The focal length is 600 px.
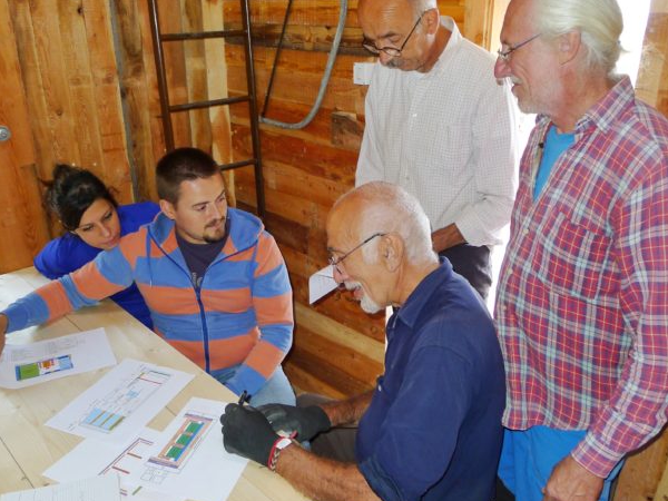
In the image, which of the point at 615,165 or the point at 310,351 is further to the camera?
the point at 310,351

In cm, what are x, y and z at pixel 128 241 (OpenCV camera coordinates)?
(-72, -3, 210)

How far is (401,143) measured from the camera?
215 cm

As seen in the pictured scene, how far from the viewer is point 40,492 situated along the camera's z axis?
4.20 ft

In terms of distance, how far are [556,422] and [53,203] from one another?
186 centimetres

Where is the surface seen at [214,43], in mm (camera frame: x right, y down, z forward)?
(-636, -1097, 3214)

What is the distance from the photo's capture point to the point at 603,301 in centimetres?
124

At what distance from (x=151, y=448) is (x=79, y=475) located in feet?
0.53

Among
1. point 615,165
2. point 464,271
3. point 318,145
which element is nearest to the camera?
point 615,165

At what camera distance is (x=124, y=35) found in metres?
2.96

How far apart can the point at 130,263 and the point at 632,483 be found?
174 centimetres

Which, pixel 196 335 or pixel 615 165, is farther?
pixel 196 335

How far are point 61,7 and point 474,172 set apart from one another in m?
2.01

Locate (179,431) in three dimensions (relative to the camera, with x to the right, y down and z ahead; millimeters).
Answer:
(-373, 438, 1451)

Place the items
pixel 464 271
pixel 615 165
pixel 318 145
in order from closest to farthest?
1. pixel 615 165
2. pixel 464 271
3. pixel 318 145

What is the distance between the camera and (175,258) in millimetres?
2015

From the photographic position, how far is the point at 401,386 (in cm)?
123

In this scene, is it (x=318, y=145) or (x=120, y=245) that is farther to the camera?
(x=318, y=145)

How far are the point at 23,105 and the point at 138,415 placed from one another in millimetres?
1778

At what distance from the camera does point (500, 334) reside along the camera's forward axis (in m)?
1.47

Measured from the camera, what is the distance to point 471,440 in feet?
4.27

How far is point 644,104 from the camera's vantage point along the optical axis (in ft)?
4.01

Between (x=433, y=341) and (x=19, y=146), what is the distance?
2262mm
